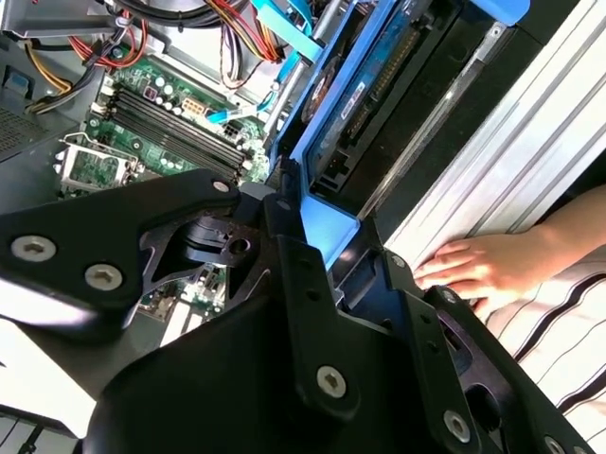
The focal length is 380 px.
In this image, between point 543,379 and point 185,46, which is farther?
point 543,379

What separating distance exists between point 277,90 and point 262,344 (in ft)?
0.833

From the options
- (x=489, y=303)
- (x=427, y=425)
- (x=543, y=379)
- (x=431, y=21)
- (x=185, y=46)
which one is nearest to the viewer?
(x=427, y=425)

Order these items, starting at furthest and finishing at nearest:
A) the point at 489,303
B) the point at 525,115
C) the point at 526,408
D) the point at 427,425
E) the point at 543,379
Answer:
the point at 543,379, the point at 489,303, the point at 525,115, the point at 526,408, the point at 427,425

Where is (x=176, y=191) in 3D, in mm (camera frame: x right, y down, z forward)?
(-32, -9, 97)

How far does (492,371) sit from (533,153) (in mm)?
383

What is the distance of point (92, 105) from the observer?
341mm

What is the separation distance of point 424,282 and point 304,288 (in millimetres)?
407

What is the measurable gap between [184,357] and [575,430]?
0.090 m

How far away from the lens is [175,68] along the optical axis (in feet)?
1.152

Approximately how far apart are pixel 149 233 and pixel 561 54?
0.424 metres

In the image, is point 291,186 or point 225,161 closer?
point 291,186

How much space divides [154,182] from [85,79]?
314 millimetres

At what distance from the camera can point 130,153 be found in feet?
1.255

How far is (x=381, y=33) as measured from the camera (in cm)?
13.3

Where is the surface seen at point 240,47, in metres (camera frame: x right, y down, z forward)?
(-0.053, -0.153, 0.321)

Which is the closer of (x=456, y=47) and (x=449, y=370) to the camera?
(x=449, y=370)

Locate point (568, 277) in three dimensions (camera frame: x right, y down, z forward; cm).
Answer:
(39.2, 7.7, 54.4)

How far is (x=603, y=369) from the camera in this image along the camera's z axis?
1.641ft

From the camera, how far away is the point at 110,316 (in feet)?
0.204

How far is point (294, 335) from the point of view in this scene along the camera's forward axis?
0.069 m

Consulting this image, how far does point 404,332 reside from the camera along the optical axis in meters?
0.089

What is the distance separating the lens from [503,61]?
19.6cm
